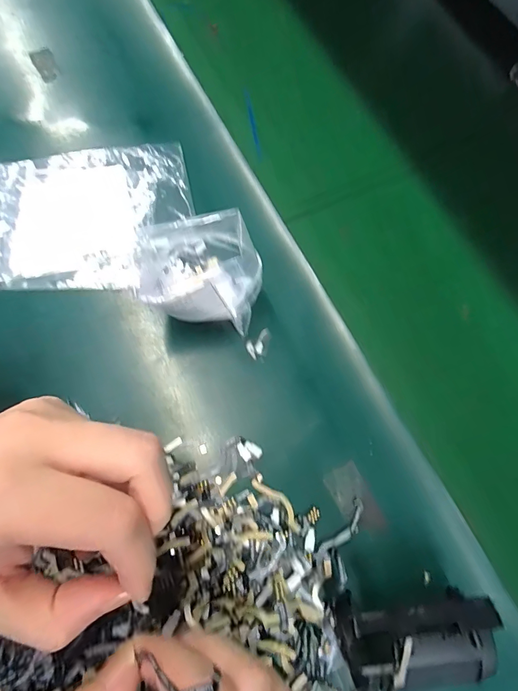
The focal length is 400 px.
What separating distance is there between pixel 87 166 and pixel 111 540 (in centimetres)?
27.2

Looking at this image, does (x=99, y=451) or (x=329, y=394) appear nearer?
(x=99, y=451)

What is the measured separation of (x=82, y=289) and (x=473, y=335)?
52.1 centimetres

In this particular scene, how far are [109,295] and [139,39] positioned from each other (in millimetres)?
232

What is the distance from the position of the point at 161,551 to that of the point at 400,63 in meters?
0.76

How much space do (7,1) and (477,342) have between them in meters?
0.65

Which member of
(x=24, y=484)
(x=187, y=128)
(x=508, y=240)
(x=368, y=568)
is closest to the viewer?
(x=24, y=484)

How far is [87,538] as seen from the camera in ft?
0.42

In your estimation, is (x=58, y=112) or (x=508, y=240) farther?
(x=508, y=240)

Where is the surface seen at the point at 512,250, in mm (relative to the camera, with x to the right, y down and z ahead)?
(332, -125, 524)

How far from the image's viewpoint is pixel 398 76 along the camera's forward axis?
65.3cm

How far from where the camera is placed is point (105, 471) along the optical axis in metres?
0.14

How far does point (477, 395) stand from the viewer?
563 millimetres

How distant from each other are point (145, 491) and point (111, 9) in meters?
0.41

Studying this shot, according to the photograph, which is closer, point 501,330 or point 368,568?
point 368,568

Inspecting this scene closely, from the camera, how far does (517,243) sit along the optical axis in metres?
0.52

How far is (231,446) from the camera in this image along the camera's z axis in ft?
0.80

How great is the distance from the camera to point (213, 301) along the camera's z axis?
0.741 feet

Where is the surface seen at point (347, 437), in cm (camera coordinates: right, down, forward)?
(5.6, 5.7, 25.0)

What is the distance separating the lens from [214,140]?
0.31 m

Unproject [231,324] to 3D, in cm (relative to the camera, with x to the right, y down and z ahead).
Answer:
(-1.8, -1.4, 26.2)

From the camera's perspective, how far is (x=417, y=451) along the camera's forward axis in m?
0.25

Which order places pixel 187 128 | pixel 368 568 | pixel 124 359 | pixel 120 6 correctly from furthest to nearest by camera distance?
pixel 120 6, pixel 187 128, pixel 124 359, pixel 368 568
